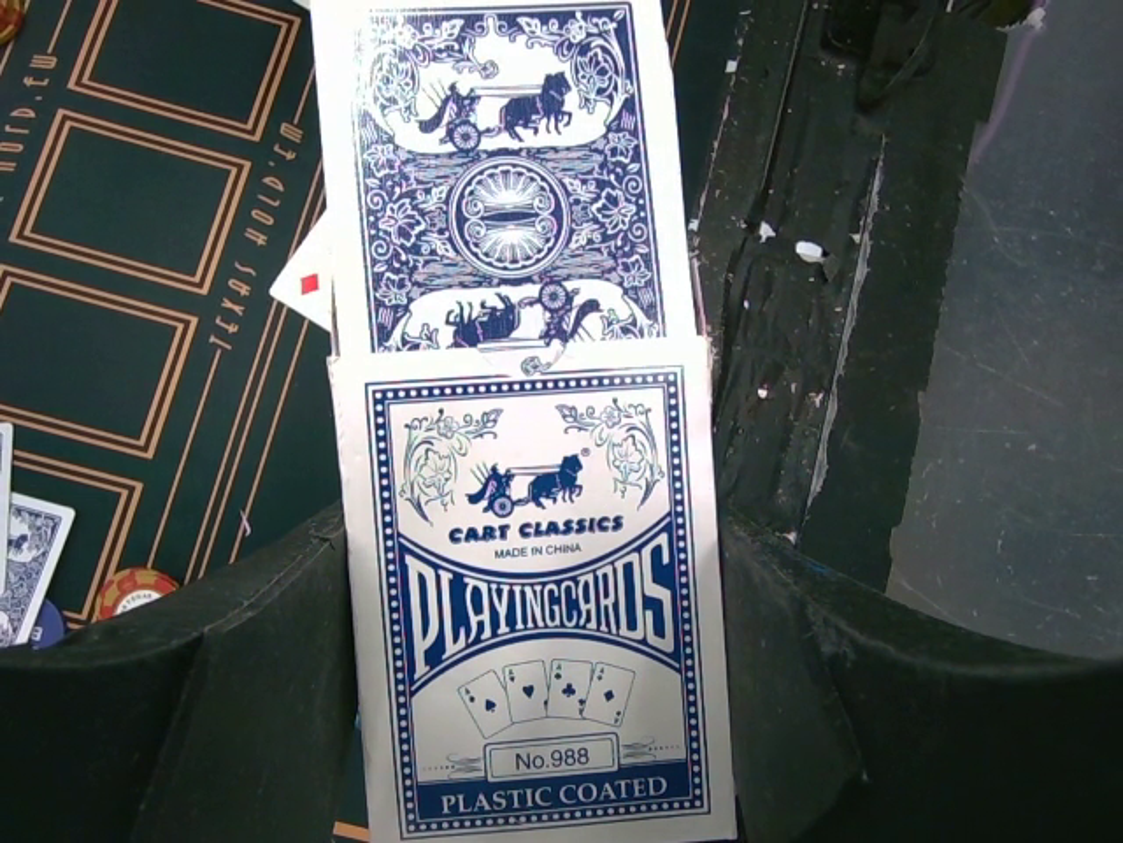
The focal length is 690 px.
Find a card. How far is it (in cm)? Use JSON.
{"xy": [500, 132], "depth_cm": 12.2}
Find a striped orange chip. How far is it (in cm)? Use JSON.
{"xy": [134, 587], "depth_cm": 33.7}
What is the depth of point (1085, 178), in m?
0.428
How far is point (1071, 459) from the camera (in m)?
0.407
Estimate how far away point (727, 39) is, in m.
0.415
